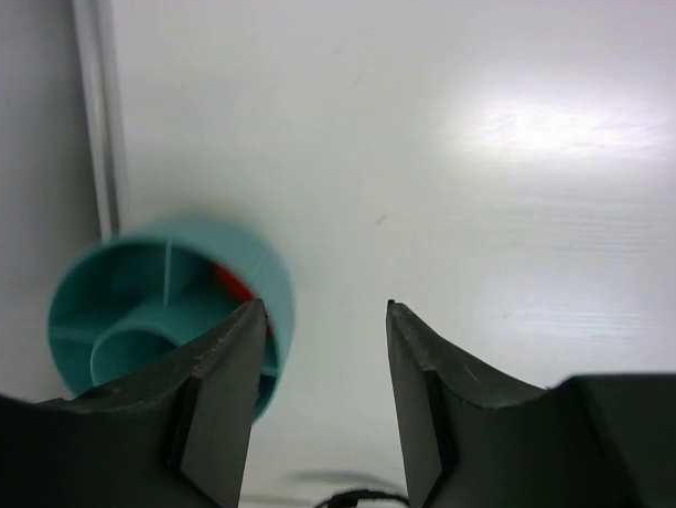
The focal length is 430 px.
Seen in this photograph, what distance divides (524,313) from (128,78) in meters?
0.348

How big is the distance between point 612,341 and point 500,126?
0.198 metres

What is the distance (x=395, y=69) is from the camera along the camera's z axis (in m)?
0.298

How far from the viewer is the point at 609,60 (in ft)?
0.941

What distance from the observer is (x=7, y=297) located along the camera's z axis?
0.343 meters

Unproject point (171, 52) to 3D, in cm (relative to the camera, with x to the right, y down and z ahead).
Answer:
(-11.7, -14.2, 30.5)

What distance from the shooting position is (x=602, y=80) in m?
0.291

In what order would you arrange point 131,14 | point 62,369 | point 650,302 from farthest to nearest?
1. point 650,302
2. point 131,14
3. point 62,369

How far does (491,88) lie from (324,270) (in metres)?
0.178

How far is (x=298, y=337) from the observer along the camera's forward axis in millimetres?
361

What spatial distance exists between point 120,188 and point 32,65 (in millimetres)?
119

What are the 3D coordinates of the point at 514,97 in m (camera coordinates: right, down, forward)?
(0.123, -0.108, 0.298)

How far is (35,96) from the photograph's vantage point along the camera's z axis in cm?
34.9

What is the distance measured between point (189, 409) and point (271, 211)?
263mm

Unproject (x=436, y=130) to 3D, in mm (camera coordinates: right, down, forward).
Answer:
(70, -88, 307)

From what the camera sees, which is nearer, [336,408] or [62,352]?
[62,352]

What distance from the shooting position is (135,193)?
0.337m

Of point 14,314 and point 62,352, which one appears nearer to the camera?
point 62,352

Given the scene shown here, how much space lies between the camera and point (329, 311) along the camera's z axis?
0.352 metres

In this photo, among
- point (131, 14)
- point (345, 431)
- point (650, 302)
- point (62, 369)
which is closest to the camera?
point (62, 369)

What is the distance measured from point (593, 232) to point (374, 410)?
22.9 cm

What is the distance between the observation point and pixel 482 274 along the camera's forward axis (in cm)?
33.5
